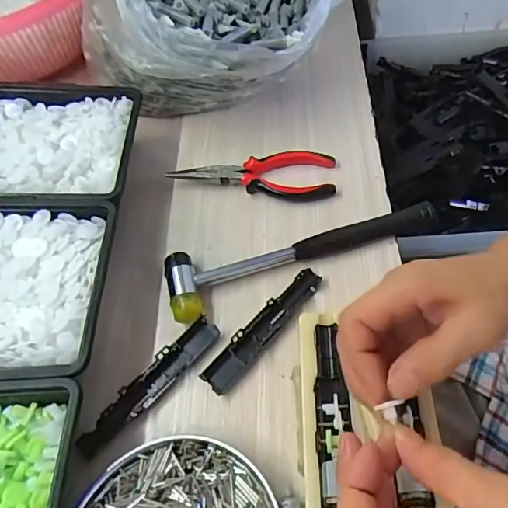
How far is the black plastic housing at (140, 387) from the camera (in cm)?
34.3
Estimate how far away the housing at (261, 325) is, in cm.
36.4
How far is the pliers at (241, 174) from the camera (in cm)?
45.0
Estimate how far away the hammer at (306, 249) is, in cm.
39.8
